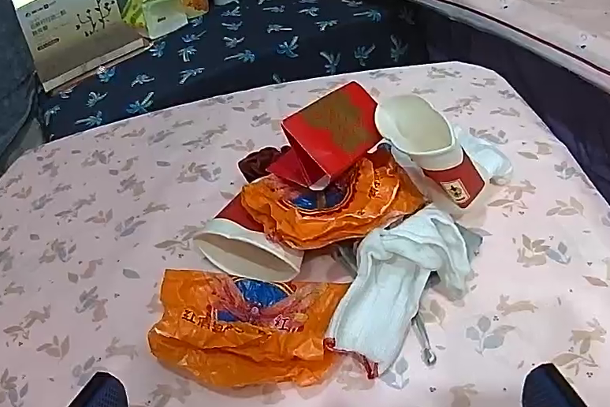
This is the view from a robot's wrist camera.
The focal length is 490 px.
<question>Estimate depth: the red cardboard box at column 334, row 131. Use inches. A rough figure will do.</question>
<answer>Approx. 14 inches</answer>
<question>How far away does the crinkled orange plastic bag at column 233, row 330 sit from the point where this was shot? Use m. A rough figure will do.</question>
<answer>Approx. 0.32 metres</answer>
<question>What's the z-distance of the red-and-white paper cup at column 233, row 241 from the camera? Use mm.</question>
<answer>Approx. 362 millimetres</answer>
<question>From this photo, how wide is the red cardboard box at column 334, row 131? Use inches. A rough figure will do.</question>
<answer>Approx. 2 inches</answer>
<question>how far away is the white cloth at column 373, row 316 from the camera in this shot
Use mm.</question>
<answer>Approx. 296 millimetres</answer>
